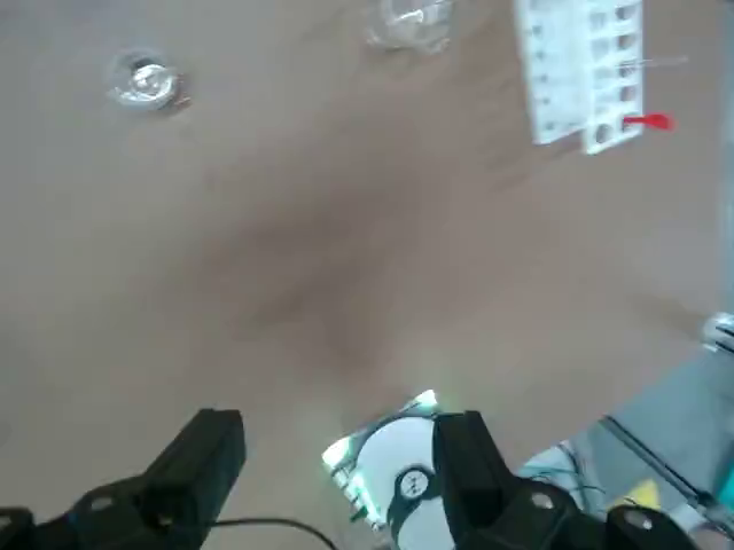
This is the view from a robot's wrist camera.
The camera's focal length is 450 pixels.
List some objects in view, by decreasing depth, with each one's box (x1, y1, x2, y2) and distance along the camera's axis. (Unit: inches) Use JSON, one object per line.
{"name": "small clear glass vial", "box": [366, 0, 453, 54], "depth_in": 19.0}
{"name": "small clear glass vial", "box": [108, 49, 180, 111], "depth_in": 16.9}

